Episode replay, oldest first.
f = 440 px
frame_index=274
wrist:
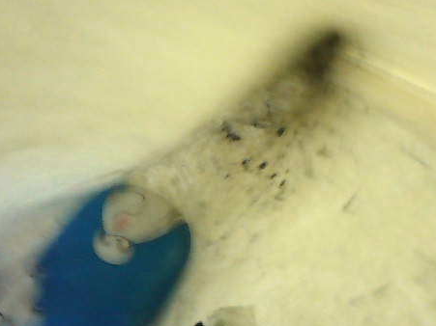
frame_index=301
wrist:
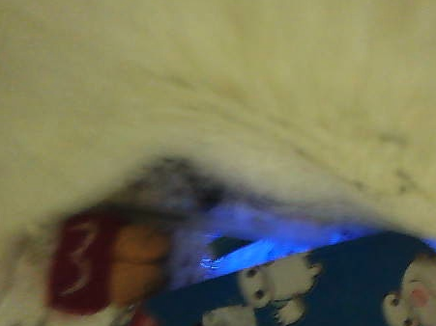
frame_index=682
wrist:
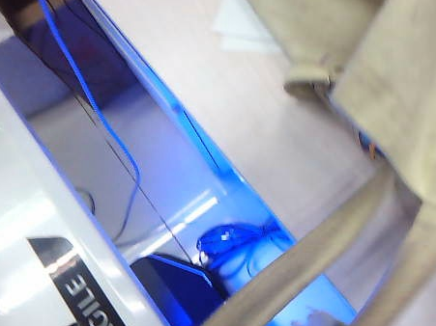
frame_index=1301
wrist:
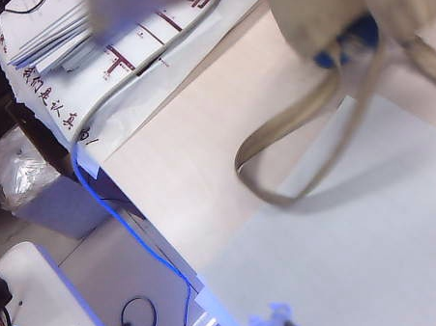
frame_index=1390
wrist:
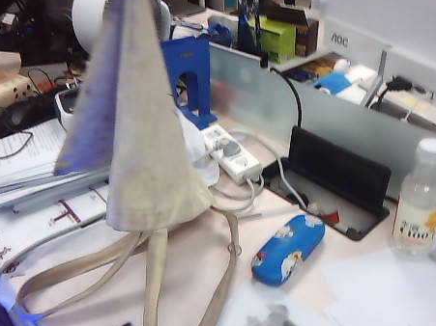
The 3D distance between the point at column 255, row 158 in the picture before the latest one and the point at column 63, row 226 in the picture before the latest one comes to 1112 millimetres.
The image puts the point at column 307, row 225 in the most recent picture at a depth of 728 millimetres.
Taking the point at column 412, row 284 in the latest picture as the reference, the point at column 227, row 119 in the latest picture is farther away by 452 millimetres.
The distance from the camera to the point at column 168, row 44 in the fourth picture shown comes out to 652 millimetres.
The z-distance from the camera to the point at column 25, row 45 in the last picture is 1336 millimetres.
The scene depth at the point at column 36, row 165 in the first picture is 245 millimetres.
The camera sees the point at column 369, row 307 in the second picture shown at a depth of 158 millimetres.
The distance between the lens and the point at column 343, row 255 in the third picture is 316 millimetres.
